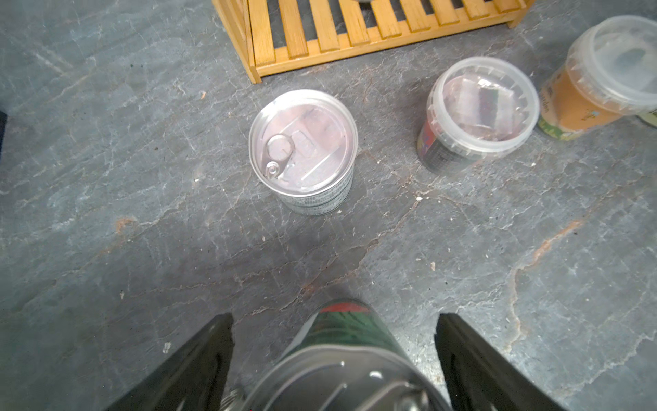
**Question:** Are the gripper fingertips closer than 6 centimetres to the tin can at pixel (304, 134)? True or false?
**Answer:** false

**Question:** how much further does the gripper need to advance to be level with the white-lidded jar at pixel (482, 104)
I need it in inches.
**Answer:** 4.3

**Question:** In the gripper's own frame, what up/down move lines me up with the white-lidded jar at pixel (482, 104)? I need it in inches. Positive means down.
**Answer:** -2.8

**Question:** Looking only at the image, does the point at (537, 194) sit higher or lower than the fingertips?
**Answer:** higher

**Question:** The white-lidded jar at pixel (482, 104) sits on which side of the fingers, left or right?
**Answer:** right

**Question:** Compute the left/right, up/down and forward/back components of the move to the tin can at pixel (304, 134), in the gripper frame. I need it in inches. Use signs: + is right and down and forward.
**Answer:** -0.8, -2.1, 4.0

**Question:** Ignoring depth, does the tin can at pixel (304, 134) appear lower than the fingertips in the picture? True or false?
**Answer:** false

